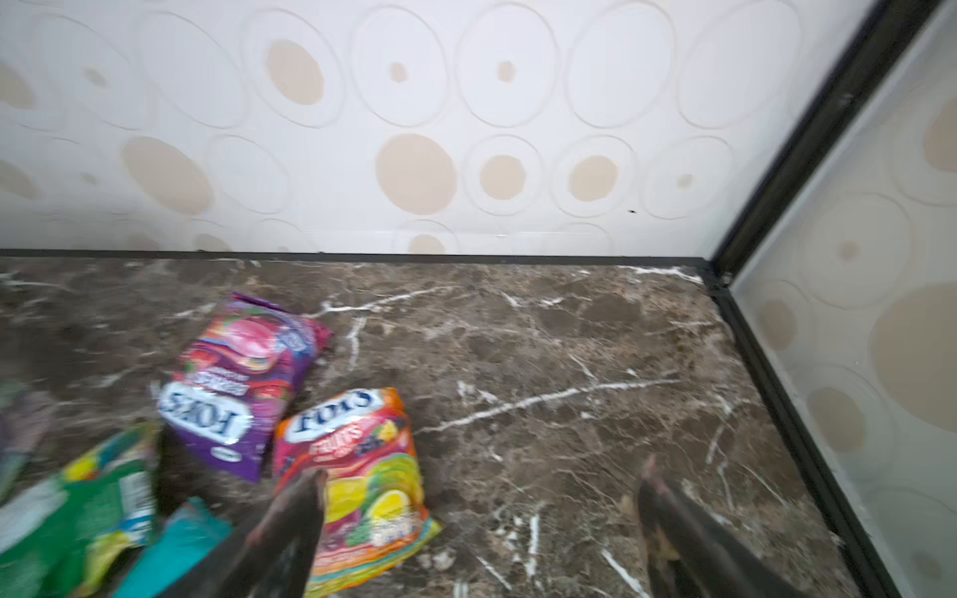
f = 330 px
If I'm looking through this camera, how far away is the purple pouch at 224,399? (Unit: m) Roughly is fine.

0.31m, roughly.

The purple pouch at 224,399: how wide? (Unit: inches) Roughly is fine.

Best guess: 4in.

